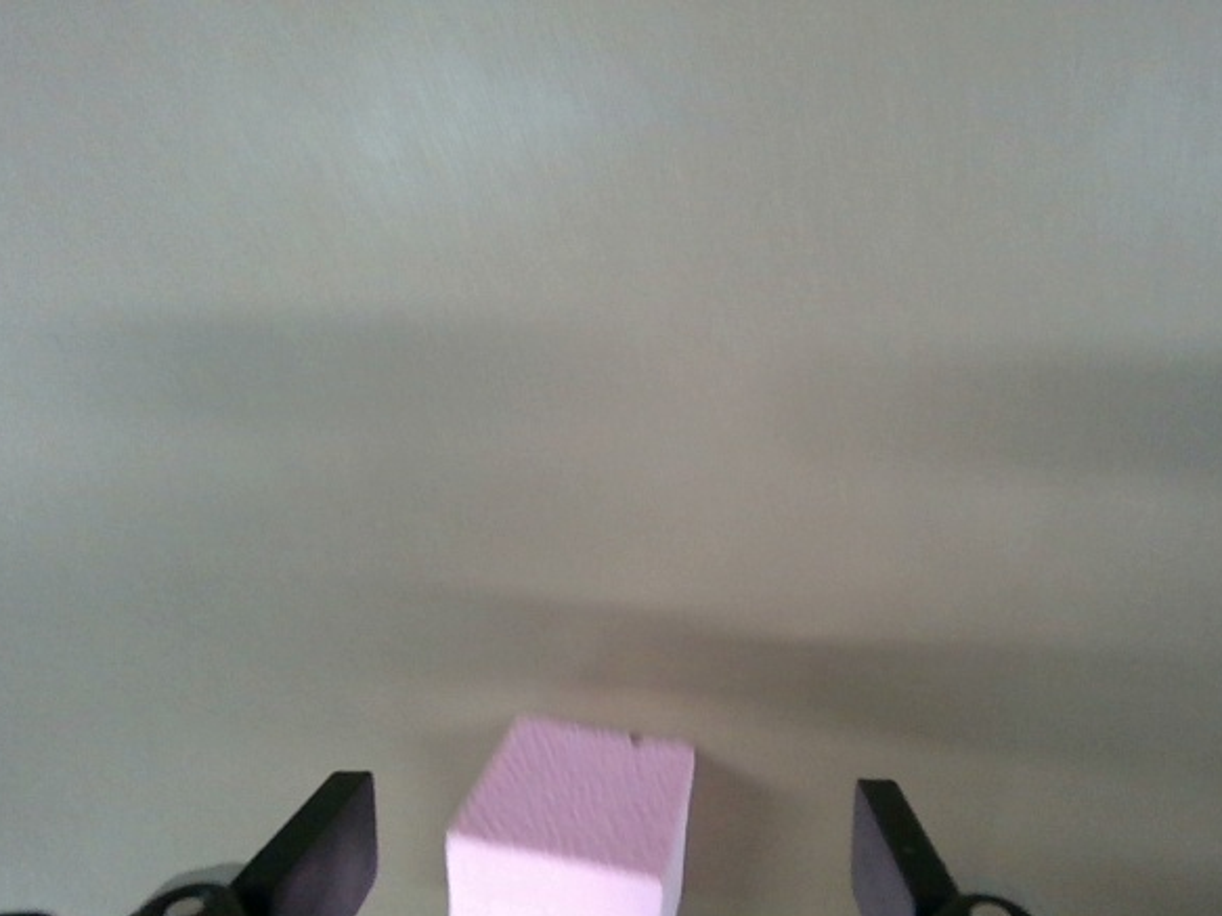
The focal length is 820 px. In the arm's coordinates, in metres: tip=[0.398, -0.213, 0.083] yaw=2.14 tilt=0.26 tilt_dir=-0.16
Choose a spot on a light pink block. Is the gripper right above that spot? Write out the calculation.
Light pink block: at (573, 860)
Spot straight below the gripper: (684, 632)
Offset right in the picture ~ -0.022 m
Offset up in the picture ~ -0.043 m
Picture right, in the arm's axes = (cos(yaw), sin(yaw)) = (cos(2.14), sin(2.14)) = (-0.539, 0.842)
Picture up, in the arm's axes = (-sin(yaw), cos(yaw)) = (-0.842, -0.539)
Move = offset right * picture right + offset up * picture up = -0.022 * (-0.539, 0.842) + (-0.043) * (-0.842, -0.539) = (0.048, 0.005) m
Target = tip + move = (0.398, -0.213) + (0.048, 0.005) = (0.446, -0.208) m
Distance to move = sqrt(0.048**2 + 0.005**2) = 0.048 m
Lined up (within 0.02 m)? 0.048 >= 0.02, so no
